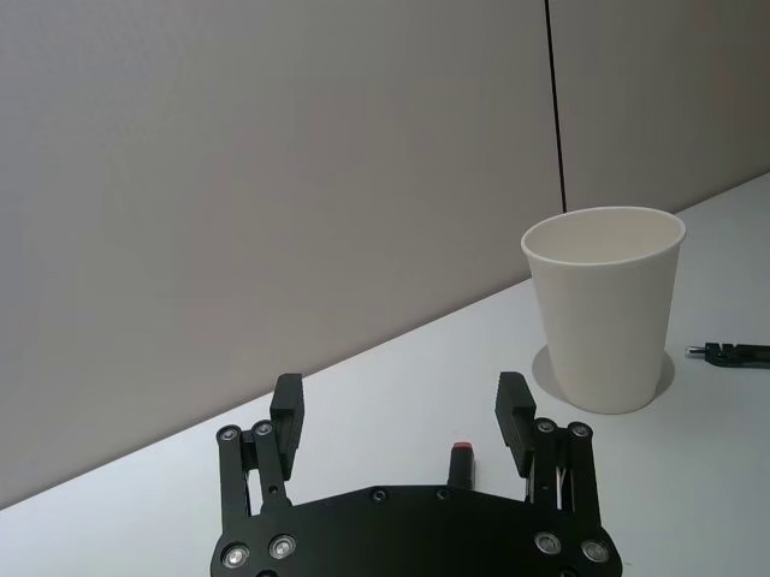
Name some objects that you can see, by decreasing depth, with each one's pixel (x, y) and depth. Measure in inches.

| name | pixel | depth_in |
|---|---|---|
| black pen | [718, 355] | 12.3 |
| white paper cup | [604, 277] | 9.8 |

